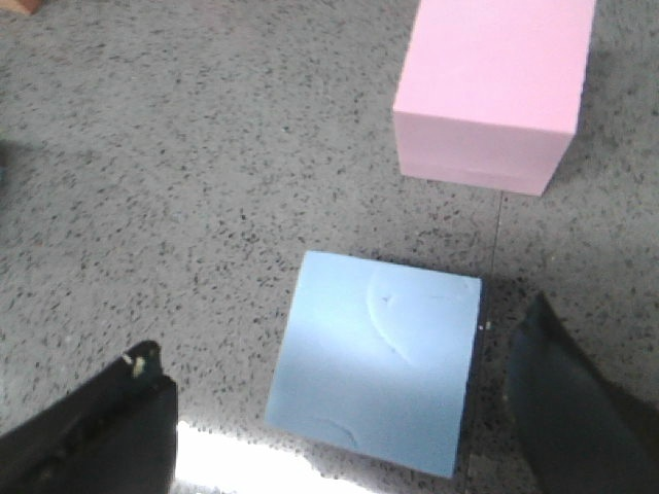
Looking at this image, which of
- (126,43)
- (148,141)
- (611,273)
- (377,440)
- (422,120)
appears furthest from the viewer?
(126,43)

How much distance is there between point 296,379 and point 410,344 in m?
0.04

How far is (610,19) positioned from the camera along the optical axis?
247 mm

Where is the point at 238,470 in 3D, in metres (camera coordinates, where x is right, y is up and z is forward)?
(-0.037, -0.099, 0.215)

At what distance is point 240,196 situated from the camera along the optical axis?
253 millimetres

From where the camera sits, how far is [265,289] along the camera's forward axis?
9.30 inches

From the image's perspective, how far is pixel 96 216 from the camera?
10.44 inches

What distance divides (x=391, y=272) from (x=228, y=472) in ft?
0.39

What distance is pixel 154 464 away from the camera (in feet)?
0.35

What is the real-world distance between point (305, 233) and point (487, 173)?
8.6cm

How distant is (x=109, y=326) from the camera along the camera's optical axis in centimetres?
24.5

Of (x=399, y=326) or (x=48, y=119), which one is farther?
(x=48, y=119)

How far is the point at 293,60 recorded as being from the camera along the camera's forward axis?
0.27m

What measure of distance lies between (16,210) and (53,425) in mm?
234

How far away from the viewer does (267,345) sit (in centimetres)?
22.9

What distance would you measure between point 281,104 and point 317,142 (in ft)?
0.10

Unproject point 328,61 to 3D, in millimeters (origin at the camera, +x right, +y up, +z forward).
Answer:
(2, 92, 269)

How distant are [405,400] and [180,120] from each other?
0.19 meters

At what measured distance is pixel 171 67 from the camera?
286 mm

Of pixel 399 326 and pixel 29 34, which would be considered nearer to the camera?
pixel 399 326

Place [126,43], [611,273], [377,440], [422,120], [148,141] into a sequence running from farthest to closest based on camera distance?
[126,43]
[148,141]
[611,273]
[422,120]
[377,440]

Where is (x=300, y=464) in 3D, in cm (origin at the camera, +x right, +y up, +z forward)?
(-1.1, -9.5, 21.2)

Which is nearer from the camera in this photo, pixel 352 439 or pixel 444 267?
pixel 352 439
